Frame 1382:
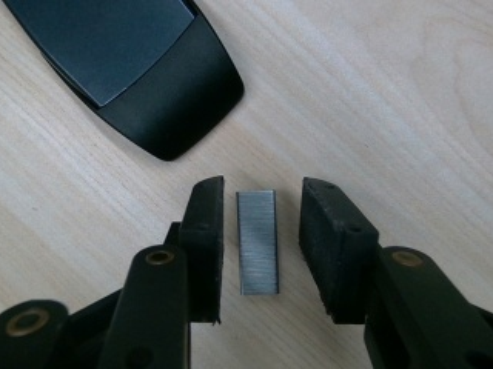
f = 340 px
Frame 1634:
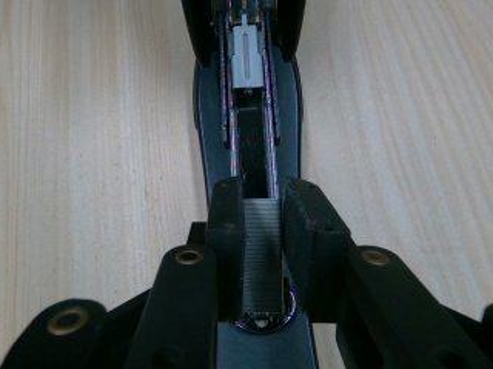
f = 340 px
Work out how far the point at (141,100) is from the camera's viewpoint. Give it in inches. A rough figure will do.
About 7 inches
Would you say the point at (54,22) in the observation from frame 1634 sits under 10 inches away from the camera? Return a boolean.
True
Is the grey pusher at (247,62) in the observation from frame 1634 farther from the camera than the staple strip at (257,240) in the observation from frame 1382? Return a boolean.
True
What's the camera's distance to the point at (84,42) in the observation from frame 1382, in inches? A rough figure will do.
About 4 inches
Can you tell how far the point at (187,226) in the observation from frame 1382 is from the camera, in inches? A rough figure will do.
About 3 inches
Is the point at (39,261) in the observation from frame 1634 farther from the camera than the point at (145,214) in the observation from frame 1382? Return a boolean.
True
